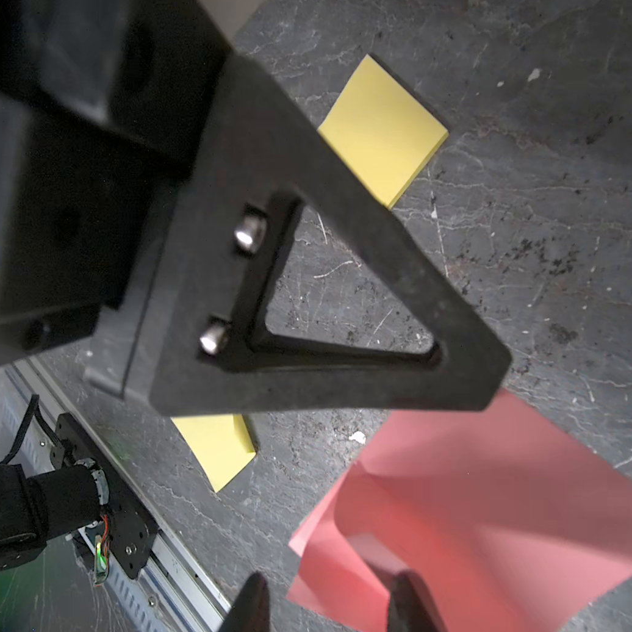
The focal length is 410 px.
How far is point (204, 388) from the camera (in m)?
0.088
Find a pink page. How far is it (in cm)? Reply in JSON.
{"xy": [579, 521], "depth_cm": 10.3}
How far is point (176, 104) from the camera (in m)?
0.064
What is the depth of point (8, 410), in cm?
58.0
